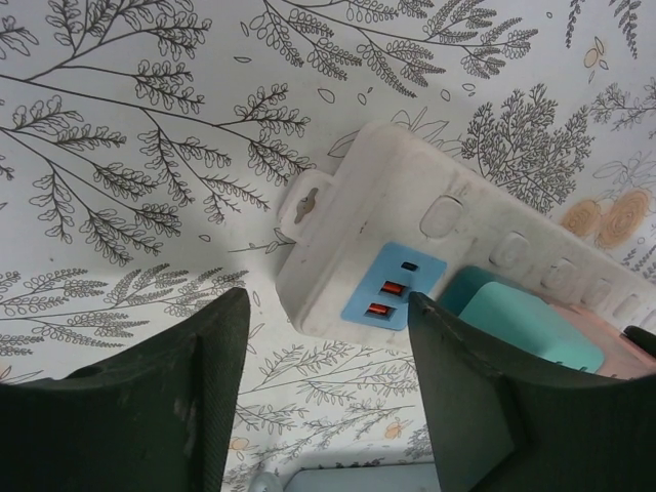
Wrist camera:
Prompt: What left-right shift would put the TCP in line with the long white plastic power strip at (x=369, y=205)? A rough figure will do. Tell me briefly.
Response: Approximately 13 millimeters right.

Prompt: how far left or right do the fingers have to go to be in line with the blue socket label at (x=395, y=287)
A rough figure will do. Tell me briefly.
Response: Maybe 25 millimeters right.

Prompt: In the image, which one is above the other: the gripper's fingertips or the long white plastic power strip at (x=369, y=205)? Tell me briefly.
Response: The long white plastic power strip at (x=369, y=205) appears above the gripper's fingertips in the image.

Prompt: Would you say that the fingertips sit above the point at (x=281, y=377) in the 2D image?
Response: Yes.

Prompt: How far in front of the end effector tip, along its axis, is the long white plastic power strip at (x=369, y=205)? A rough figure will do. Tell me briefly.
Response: I'd say 8 millimeters.

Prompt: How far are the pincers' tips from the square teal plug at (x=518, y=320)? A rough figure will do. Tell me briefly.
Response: That's about 66 millimeters.

